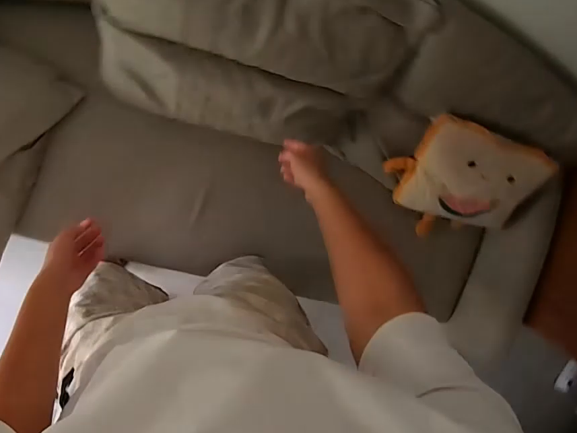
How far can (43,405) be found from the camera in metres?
0.408

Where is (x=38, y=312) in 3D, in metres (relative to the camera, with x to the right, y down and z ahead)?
(-0.306, 0.122, 0.440)

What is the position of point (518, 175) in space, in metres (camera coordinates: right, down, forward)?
(0.566, -0.100, 0.888)

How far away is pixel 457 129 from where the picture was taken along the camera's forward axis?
848 mm

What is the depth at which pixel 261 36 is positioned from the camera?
66.4 centimetres

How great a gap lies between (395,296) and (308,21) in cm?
44.6

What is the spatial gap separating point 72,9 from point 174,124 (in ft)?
1.205

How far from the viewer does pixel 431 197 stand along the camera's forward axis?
3.313 ft

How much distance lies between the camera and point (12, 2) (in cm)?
71.8

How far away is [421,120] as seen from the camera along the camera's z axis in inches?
36.01

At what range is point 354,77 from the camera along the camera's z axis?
771mm

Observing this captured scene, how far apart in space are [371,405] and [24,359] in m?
0.406

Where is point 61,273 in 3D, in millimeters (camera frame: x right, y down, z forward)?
(-299, 76, 490)

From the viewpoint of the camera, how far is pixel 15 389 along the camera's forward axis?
39.1 cm

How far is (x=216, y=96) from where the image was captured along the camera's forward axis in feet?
2.626
